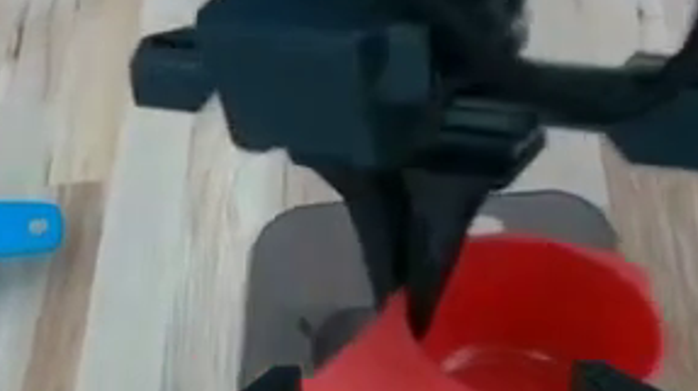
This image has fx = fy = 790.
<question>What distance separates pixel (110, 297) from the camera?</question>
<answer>Estimated at 40.1 cm.</answer>
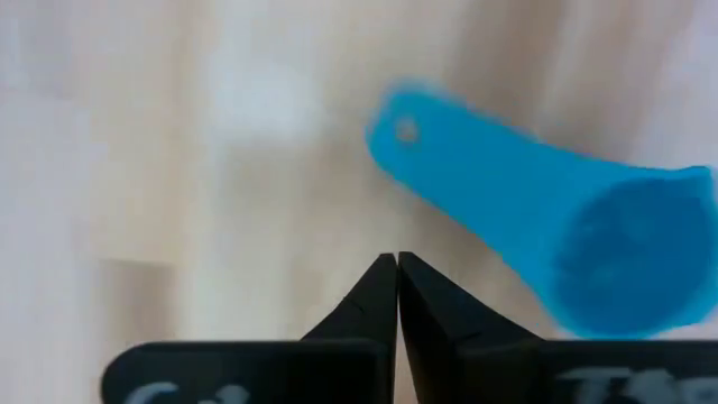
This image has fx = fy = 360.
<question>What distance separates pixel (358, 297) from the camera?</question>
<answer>Estimated at 7.5 cm.</answer>
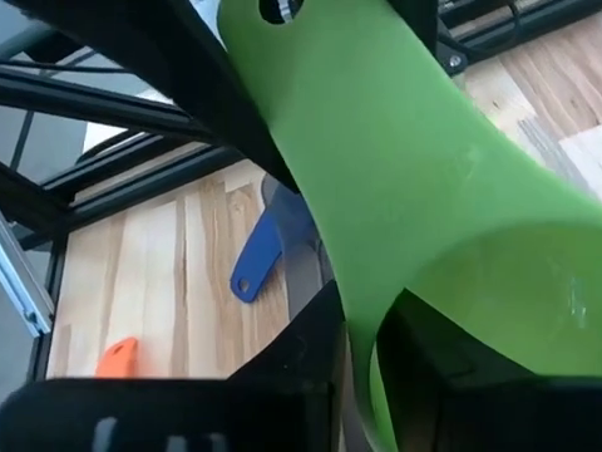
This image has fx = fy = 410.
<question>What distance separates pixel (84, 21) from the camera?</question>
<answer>Estimated at 6.4 cm.</answer>
